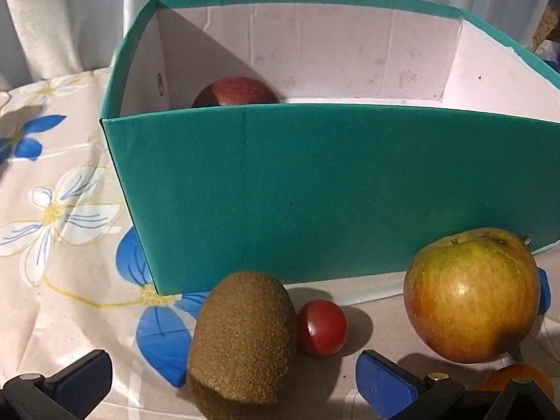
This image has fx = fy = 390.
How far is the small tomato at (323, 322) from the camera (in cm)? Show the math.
Physical size ≈ 2.7 cm
Edges: (323, 300), (323, 357)
Apparent size = 357 - 300 = 57 px
Distance from the camera = focal length · physical size / apparent size = 390 · 2.7 / 57 = 18.5 cm
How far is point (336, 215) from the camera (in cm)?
16.7
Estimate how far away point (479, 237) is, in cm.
15.0
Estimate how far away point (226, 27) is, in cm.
27.6
